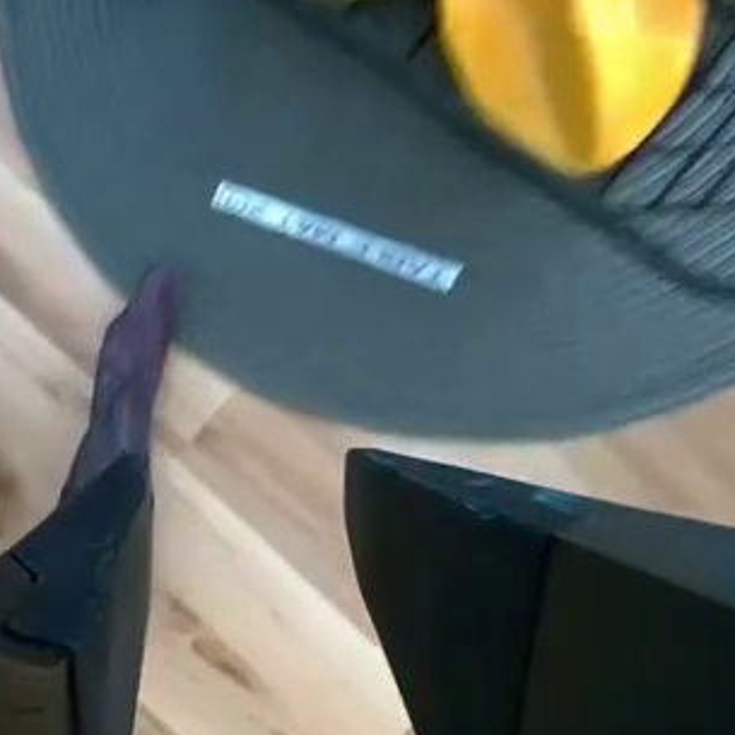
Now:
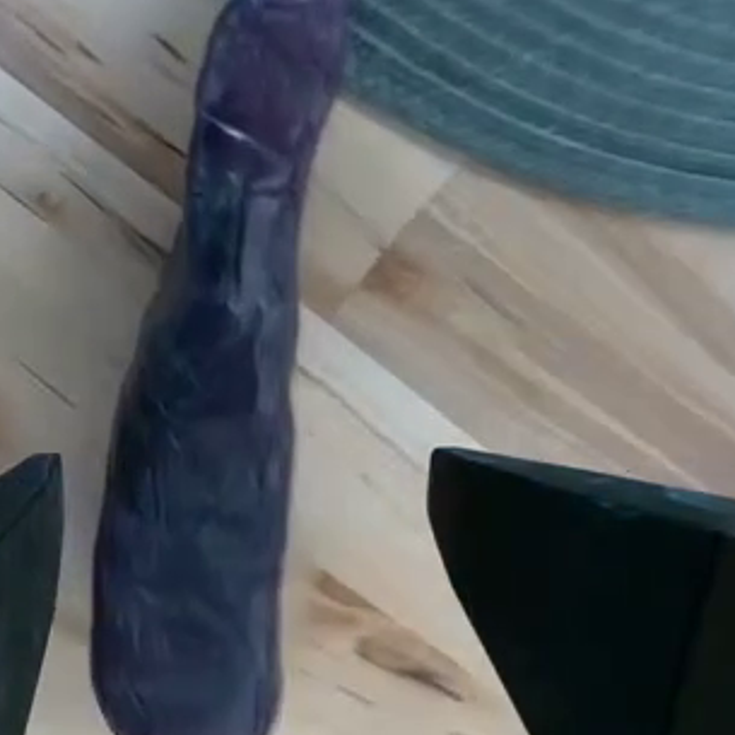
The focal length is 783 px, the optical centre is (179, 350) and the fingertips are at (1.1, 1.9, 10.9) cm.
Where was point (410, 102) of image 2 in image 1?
[213, 358]
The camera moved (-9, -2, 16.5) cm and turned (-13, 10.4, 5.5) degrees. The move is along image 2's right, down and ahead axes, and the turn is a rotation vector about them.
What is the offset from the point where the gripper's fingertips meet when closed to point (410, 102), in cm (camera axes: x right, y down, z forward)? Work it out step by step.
In image 1: (213, 358)
Lens distortion: small
With the camera's turn undone = (213, 358) rotated by (13, -10.4, -5.5) degrees = (61, 180)
Disparity in x = 61 − 410 = -349 px
Pixels from centre = 61 − 179 = -118 px
Depth = (focal length × move right − pixels from centre × move ahead) / disparity = (783 × (-9) − (-118) × 16.5) / (-349) = (-7047 − (-1947)) / (-349) = -5100 / (-349) = 14.6 cm
Right of the camera = (x − centre x) × depth / focal length = (410 − 179) × 14.6 / 783 = 4.3 cm
Down from the camera = (y − centre y) × depth / focal length = (102 − 350) × 14.6 / 783 = -4.6 cm
From the fingertips = (right, down, depth) − fingertips = (4.3, -4.6, 14.6) − (1.1, 1.9, 10.9) = (3.2, -6.5, 3.7) cm
Between the fingers? no
